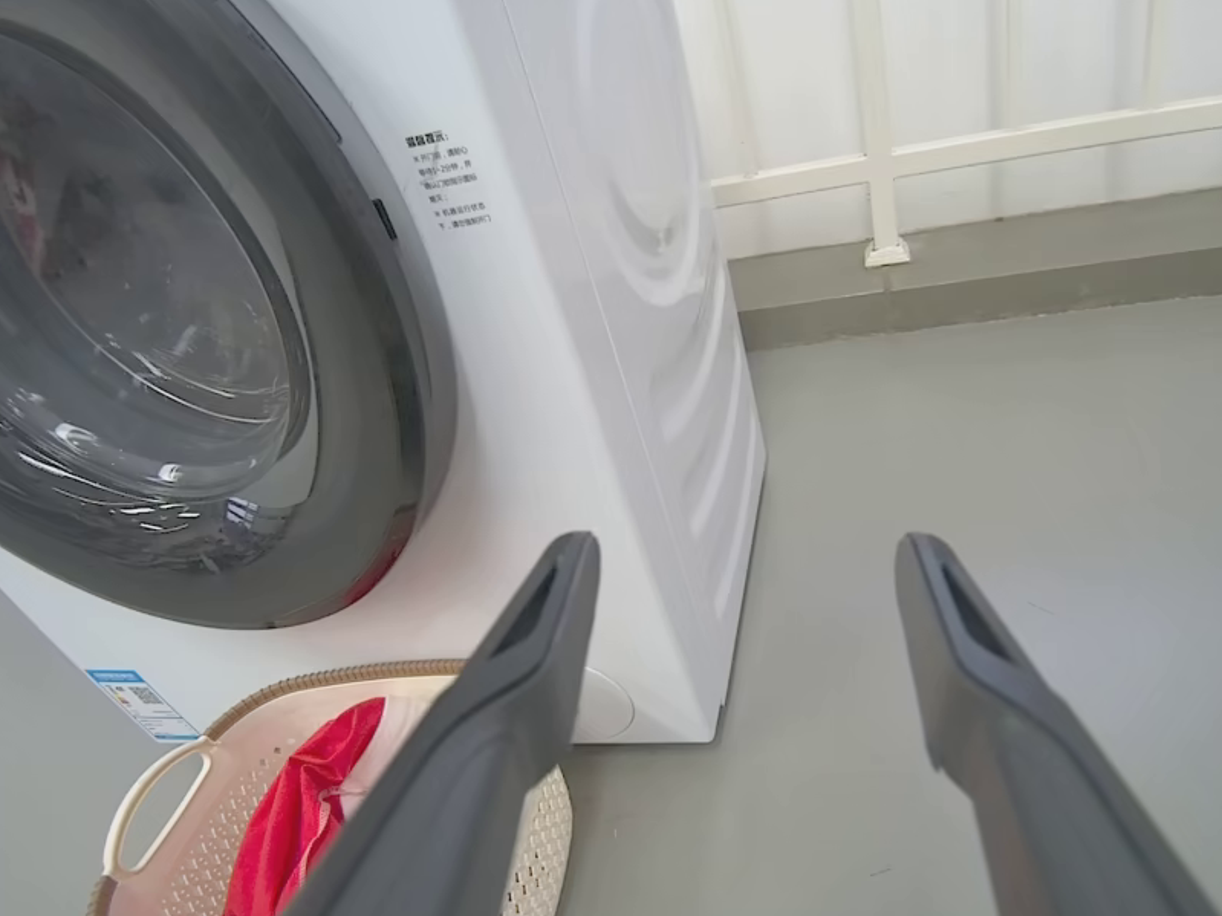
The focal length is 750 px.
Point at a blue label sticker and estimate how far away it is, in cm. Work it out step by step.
Location: (121, 684)
Edge pixels: (107, 669), (183, 743)
Apparent span = √((183 − 107)² + (743 − 669)²) = 106 px
True span ≈ 10.6 cm
Depth = focal length × true span / apparent span = 750 × 10.6 / 106 = 75.0 cm
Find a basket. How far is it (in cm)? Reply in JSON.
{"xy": [155, 898], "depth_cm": 52.5}
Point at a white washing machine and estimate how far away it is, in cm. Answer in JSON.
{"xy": [277, 84], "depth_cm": 33.8}
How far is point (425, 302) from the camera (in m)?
0.404
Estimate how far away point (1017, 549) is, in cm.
79.1
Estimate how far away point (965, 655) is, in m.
0.086
